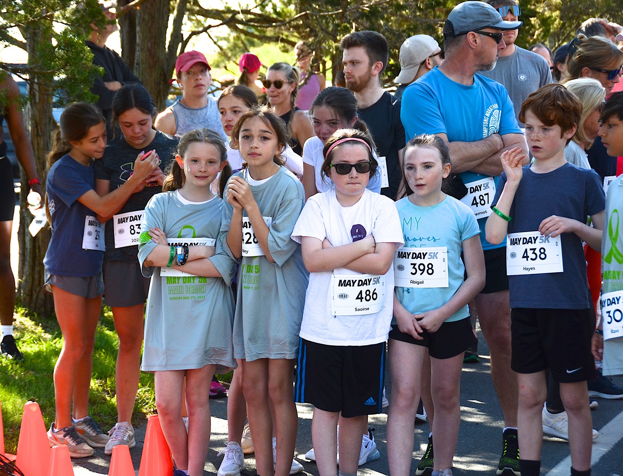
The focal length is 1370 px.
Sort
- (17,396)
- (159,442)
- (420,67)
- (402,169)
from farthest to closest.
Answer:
(420,67) > (17,396) > (402,169) > (159,442)

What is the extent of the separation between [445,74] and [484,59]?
0.28m

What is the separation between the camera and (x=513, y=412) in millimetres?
7367

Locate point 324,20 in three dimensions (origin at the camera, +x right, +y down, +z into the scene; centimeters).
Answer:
(15, -246, 1552)

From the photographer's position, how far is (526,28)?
19141 mm

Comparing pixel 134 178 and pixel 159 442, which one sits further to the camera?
pixel 134 178

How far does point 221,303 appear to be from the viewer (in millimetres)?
6984

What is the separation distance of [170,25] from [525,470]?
708 inches

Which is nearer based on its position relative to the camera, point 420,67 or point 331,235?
point 331,235

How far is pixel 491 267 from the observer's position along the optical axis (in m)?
7.31

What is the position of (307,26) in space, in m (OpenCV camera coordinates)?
(-0.05, -2.63, 17.02)

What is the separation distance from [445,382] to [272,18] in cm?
1240

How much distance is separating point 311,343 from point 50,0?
6.99 feet

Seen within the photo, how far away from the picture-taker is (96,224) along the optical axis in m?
8.13

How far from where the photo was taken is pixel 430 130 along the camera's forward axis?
7312mm

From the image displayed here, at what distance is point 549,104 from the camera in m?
6.44

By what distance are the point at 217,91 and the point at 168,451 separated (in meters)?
17.7

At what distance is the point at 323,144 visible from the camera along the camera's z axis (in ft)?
25.8

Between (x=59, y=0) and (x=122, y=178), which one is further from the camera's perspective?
(x=122, y=178)

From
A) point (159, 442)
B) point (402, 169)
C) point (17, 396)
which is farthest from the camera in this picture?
point (17, 396)

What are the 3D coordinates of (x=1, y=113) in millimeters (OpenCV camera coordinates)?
(-1673, -671, 7414)

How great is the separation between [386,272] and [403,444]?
2.64 feet

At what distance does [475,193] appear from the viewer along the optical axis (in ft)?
24.3
